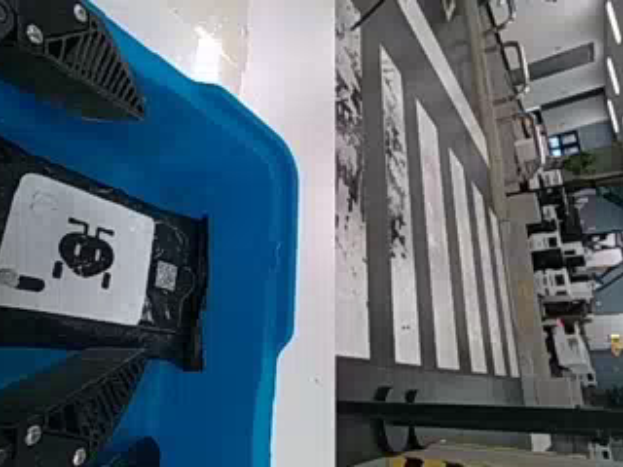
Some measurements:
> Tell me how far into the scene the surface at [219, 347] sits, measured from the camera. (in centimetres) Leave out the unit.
23.6
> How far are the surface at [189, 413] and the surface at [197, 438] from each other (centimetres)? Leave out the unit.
1.4
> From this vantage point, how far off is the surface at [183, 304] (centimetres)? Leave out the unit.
23.1
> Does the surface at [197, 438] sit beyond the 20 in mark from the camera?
No.
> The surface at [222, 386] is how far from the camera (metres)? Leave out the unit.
0.226
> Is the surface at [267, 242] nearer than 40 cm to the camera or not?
Yes.
